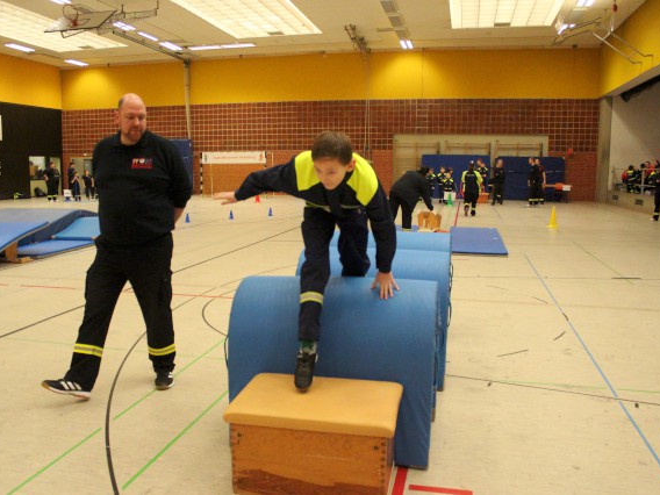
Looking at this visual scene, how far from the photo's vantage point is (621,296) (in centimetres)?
666

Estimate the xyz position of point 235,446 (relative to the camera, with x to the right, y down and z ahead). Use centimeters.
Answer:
(-41, 86, 251)

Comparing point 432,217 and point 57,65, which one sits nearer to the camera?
point 432,217

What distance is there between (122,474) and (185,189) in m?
1.79

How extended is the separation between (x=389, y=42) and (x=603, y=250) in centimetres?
1552

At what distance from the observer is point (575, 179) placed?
24.1 m

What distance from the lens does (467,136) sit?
2444cm

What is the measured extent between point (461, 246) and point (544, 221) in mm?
6403

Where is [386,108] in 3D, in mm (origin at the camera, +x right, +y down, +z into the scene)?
(2380, -5875, 24749)

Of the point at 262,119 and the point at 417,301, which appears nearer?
the point at 417,301

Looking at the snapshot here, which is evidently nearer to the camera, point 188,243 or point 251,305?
point 251,305

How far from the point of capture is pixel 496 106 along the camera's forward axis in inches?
942

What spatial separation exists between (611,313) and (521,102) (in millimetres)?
19572

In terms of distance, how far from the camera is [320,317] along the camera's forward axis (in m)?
2.92

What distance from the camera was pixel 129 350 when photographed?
464 centimetres

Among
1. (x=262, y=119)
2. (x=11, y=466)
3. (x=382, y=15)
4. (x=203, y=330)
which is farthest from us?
(x=262, y=119)

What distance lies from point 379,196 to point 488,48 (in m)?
22.8

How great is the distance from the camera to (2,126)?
24.1 m

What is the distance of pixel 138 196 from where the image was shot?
356cm

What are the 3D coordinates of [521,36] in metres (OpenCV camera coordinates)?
(7.08, -7.82, 21.83)

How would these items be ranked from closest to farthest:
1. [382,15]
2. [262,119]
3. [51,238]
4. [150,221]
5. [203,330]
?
[150,221] < [203,330] < [51,238] < [382,15] < [262,119]

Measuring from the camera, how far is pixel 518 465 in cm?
289

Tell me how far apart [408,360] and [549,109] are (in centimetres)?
2335
